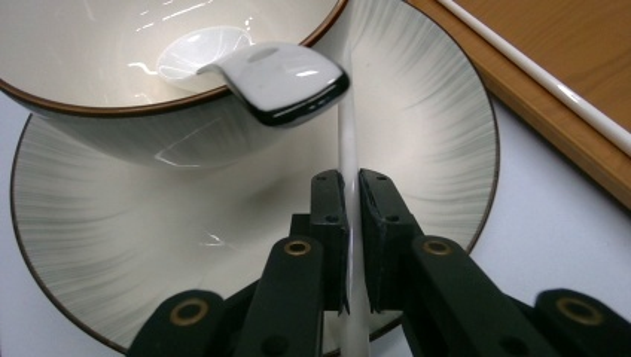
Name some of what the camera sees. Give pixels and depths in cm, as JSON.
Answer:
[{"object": "white spoon", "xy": [287, 79], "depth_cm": 5.4}, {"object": "cream bowl", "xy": [112, 45], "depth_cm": 12.3}, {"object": "grey-streaked plate", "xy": [438, 140], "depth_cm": 13.8}, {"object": "white chopstick", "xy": [346, 127], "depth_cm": 13.3}]

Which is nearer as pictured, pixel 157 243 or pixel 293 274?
pixel 293 274

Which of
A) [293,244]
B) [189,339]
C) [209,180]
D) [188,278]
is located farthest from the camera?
[209,180]

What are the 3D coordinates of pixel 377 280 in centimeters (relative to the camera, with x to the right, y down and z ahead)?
(1.5, 2.4, 7.8)

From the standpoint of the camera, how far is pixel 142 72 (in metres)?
0.130

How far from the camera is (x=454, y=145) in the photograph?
0.428 feet

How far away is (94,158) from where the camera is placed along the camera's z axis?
0.456 ft

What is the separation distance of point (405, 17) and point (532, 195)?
9.9 centimetres

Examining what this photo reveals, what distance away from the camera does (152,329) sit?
52 millimetres

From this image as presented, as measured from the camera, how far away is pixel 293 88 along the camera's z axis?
0.053 m

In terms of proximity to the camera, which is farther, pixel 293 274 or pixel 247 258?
pixel 247 258

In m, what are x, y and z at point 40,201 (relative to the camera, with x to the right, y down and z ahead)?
(-0.100, 0.008, 0.117)

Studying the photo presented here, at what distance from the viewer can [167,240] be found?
5.02 inches

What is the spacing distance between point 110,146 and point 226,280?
0.199 ft

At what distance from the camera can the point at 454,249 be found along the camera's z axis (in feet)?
0.225

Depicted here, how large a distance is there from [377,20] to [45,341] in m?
0.194

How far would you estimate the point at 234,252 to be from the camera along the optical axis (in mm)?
125

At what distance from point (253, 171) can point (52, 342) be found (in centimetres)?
9.6
